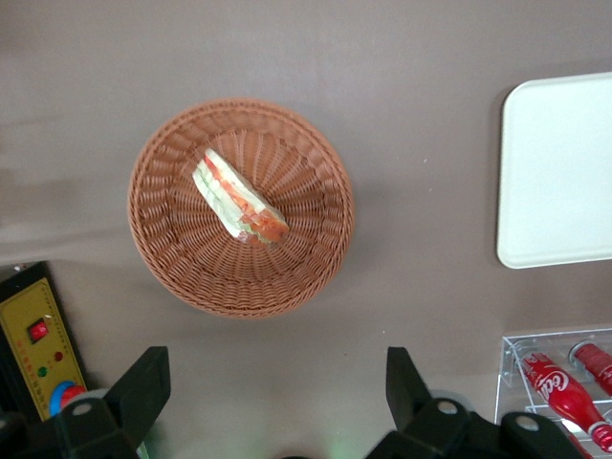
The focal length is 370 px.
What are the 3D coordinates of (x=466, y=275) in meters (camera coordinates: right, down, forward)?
(0.242, 0.064, 0.569)

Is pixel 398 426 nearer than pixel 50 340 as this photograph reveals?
Yes

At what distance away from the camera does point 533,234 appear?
54.9cm

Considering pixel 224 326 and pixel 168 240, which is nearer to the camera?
pixel 168 240

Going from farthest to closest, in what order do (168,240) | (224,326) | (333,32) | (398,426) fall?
(224,326) > (168,240) > (333,32) > (398,426)

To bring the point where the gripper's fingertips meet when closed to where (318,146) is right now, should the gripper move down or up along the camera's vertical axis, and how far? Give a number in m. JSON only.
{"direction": "up", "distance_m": 0.161}

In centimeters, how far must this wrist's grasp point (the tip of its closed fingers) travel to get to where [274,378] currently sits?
49.3

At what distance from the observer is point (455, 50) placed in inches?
18.77

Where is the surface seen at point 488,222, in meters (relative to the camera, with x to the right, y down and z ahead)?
(0.264, -0.018, 0.544)

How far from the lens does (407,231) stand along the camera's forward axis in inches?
21.54

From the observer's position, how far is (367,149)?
512mm

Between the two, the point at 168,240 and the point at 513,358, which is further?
the point at 513,358

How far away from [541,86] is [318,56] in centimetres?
29.8

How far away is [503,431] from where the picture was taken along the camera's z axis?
0.316ft

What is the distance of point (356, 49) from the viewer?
475 mm

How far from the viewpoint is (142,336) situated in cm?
59.1

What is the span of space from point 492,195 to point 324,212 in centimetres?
24.5

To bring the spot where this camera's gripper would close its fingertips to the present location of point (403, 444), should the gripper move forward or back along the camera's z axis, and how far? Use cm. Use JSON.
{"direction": "back", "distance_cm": 8.0}

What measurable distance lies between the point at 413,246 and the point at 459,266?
0.263 ft

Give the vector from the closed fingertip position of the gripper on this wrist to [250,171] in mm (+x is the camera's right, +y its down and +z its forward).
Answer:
(-68, -138, 343)

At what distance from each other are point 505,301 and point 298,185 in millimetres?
375

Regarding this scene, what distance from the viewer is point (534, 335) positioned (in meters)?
0.60

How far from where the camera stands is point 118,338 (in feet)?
1.94

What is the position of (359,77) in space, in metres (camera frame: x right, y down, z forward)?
(0.066, -0.205, 0.485)

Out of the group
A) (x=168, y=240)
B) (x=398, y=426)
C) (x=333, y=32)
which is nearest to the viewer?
(x=398, y=426)

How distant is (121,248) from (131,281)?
0.05 m

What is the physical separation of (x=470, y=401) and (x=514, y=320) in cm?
16.3
